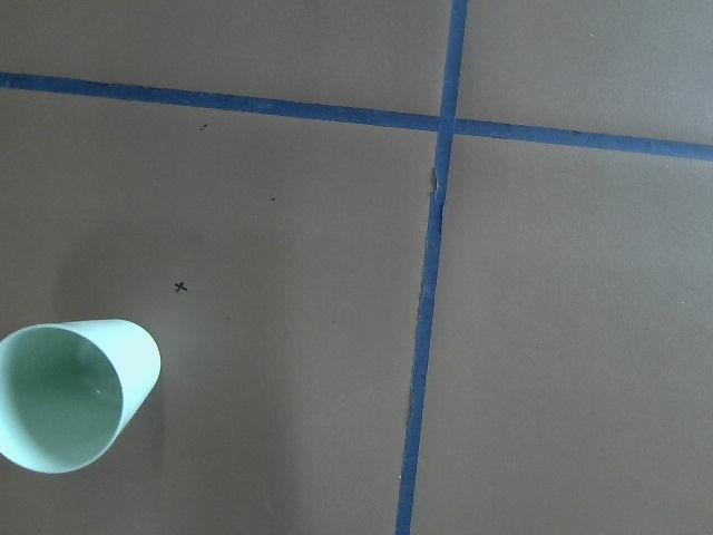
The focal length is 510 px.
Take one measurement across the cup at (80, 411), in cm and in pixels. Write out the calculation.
True size ≈ 7.5 cm
Edge pixels: (80, 321), (80, 467)
Apparent size = 467 − 321 = 146 px
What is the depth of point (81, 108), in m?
0.334
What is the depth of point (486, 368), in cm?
35.3
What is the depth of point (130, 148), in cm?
33.6
